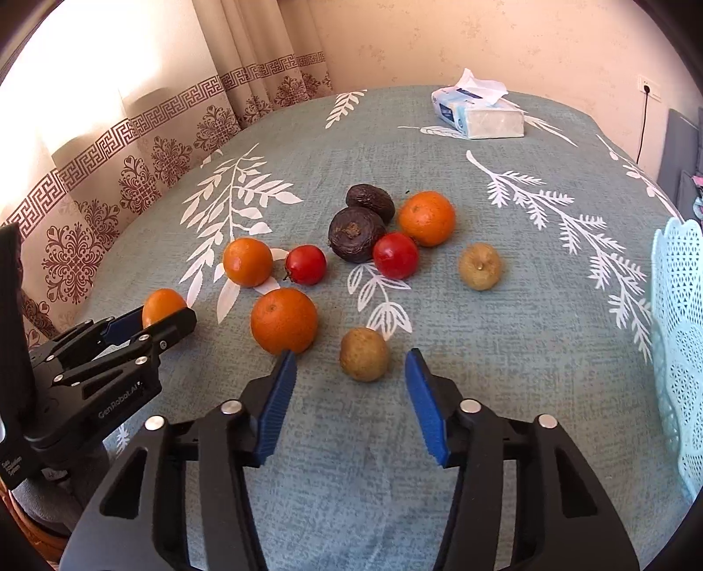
Which appears later when sweeping across the photo from right to left, the small brown fruit located at <364, 353> or the tissue pack?
Answer: The small brown fruit.
Does moving the tissue pack to the image centre require decreasing its x-coordinate?
Answer: Yes.
If the photo is revealed on screen with an upward wipe, which of the small brown fruit located at <364, 353> or the tissue pack shows up first?
Answer: The small brown fruit.
Sorting by position in the frame with the lowest in the image listed first, which of the small brown fruit located at <364, 353> or the tissue pack comes first?
Answer: The small brown fruit.
Suppose a depth-based mist overlay is applied to the picture. Which of the tissue pack or the small brown fruit located at <364, 353> would be hidden more by the mist?
Answer: The tissue pack.
